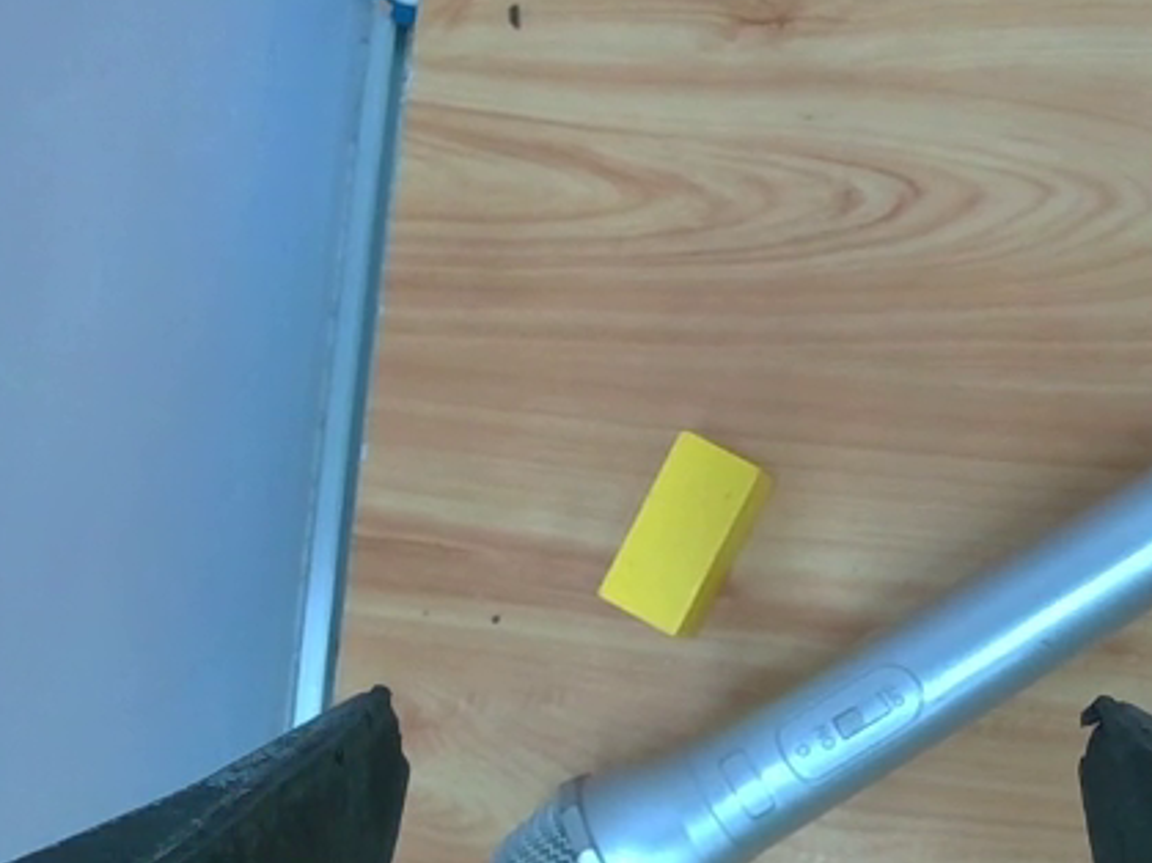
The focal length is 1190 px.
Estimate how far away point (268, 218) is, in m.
0.360
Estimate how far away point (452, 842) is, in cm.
34.8
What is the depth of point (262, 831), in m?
0.105
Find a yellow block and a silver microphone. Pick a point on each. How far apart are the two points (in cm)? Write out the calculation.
Yellow block: at (710, 487), depth ≈ 31.4 cm
Silver microphone: at (639, 839), depth ≈ 29.5 cm
Difference across the image ≈ 9.0 cm
Depth difference = 31.4 - 29.5 = 1.9 cm
Total distance = sqrt(difference across the image^2 + depth difference^2) = sqrt(9.0^2 + 1.9^2) = 9.2 cm
